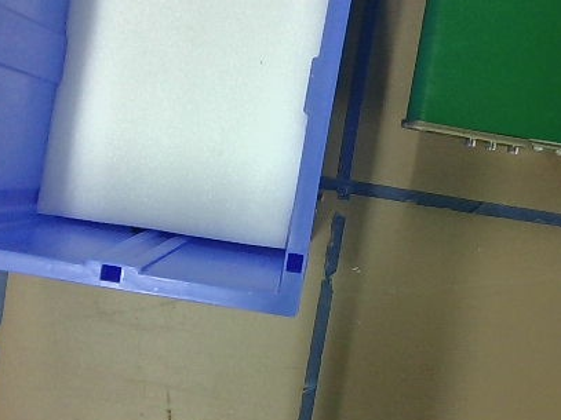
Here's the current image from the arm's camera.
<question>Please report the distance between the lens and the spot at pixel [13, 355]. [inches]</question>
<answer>Roughly 20in.</answer>
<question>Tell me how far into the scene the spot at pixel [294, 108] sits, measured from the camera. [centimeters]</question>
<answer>The camera is 44cm from the spot at pixel [294, 108].</answer>
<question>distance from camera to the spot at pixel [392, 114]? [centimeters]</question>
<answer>The depth is 47cm.</answer>
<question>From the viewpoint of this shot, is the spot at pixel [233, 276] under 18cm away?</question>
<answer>no</answer>
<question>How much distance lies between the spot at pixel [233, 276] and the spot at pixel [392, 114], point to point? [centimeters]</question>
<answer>Straight line: 18cm.</answer>
